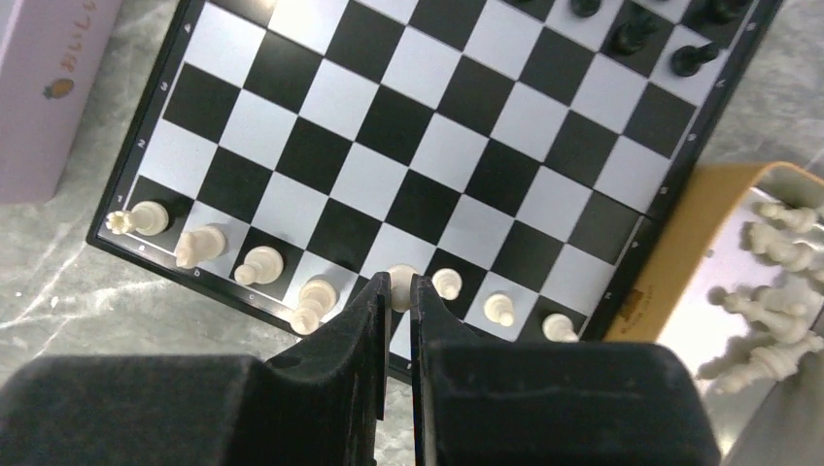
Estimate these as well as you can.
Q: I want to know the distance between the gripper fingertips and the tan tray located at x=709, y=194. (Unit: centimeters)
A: about 17.4cm
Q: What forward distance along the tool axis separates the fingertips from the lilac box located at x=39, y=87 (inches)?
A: about 3.9in
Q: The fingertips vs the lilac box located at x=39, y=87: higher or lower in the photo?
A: lower
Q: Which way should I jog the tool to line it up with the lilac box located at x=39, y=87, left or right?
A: left
